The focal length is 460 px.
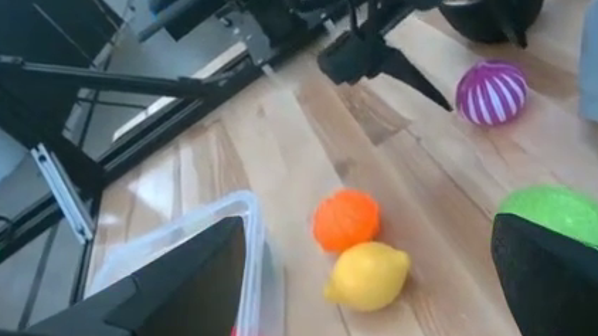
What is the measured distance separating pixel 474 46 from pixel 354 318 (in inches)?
11.39

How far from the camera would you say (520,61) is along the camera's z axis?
393 millimetres

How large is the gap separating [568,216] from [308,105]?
1.152 feet

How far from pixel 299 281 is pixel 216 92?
1.252 feet

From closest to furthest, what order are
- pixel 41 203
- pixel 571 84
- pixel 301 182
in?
pixel 571 84
pixel 301 182
pixel 41 203

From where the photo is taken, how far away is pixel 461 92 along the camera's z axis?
1.173 feet

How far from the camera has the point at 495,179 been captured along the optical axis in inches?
12.94

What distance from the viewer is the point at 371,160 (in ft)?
1.370

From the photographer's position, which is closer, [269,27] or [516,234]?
[516,234]

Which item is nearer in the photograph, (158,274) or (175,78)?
(158,274)

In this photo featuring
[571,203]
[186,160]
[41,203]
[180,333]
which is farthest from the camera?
[41,203]

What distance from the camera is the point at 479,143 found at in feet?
1.179

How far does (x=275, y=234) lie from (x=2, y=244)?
53.8 centimetres

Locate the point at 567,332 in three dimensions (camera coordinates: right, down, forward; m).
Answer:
(0.046, 0.028, 0.077)

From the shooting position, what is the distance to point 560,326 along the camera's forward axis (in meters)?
0.079

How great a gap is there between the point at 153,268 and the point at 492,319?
0.800 feet

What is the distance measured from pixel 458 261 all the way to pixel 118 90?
1.666 ft

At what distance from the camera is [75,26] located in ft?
13.353

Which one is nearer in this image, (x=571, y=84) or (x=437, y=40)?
(x=571, y=84)

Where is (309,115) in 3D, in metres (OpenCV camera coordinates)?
(0.013, -0.060, 0.528)

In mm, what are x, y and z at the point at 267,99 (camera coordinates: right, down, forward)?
(-41, -90, 611)

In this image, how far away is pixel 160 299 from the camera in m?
0.068

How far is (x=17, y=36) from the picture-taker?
366.4 centimetres
